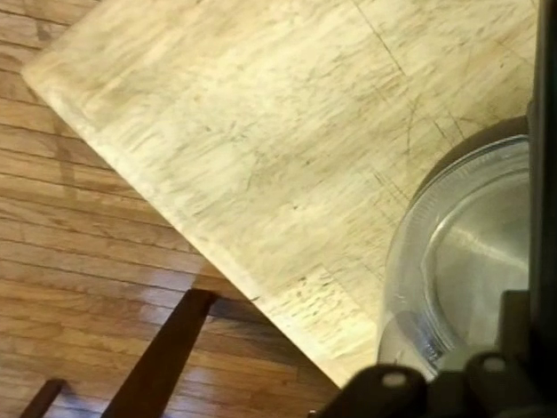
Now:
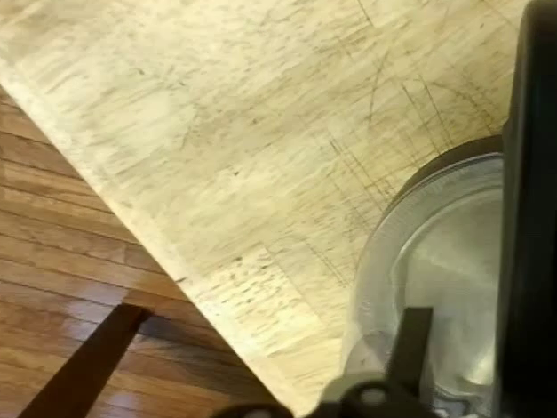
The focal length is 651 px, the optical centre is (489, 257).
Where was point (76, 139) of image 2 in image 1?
[158, 188]
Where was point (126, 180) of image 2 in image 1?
[202, 219]
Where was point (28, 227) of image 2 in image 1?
[101, 223]
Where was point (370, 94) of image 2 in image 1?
[406, 132]
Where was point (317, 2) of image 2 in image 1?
[354, 57]
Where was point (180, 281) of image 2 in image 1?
[254, 299]
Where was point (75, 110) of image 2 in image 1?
[155, 164]
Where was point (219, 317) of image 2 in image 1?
[290, 327]
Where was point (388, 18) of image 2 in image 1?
[417, 66]
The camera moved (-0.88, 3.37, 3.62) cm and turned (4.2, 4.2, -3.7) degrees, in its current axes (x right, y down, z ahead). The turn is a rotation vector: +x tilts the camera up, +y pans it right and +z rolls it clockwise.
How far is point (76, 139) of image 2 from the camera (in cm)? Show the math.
Same point in image 1: (158, 188)
Lens distortion: small
With the camera's turn undone = (158, 188) rotated by (-4.2, -4.2, 3.7) degrees = (102, 211)
Shift in y = 211 - 139 = 72 px
Pixels from centre = 211 - 257 = -46 px
Depth = (focal length × move down - pixels from centre × move ahead) / shift = (651 × 3.37 - (-46) × 3.62) / 72 = (2193.87 - (-166.52)) / 72 = 2360.39 / 72 = 32.8 cm
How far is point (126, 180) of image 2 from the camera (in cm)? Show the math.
Same point in image 1: (202, 219)
Lens distortion: small
With the camera's turn undone = (202, 219) rotated by (-4.2, -4.2, 3.7) degrees = (146, 246)
Shift in y = 246 - 180 = 66 px
Pixels from centre = 246 - 257 = -11 px
Depth = (focal length × move down - pixels from centre × move ahead) / shift = (651 × 3.37 - (-11) × 3.62) / 66 = (2193.87 - (-39.82)) / 66 = 2233.69 / 66 = 33.8 cm
